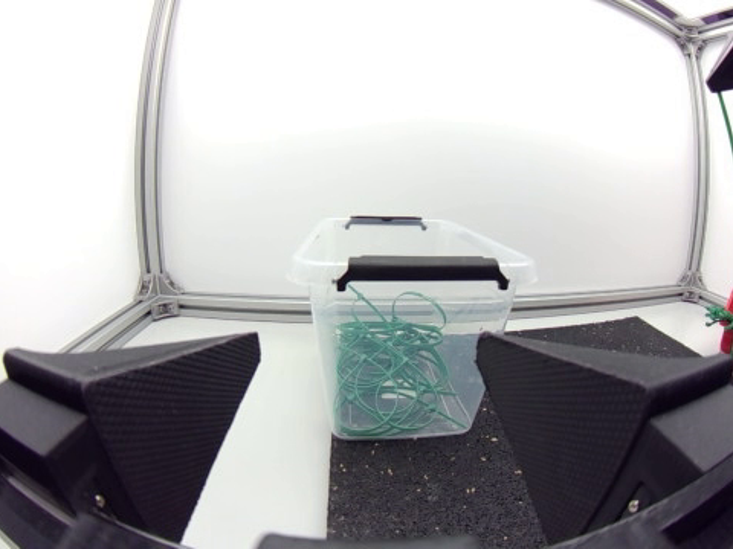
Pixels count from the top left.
Distance (the spot at (133, 144), the bin seen at (413, 330))	595 millimeters
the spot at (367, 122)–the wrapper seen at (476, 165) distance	Not visible
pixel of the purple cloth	Not in view
camera-to-spot at (125, 98) distance	443 millimeters
camera range to the spot at (497, 214)	618 millimeters
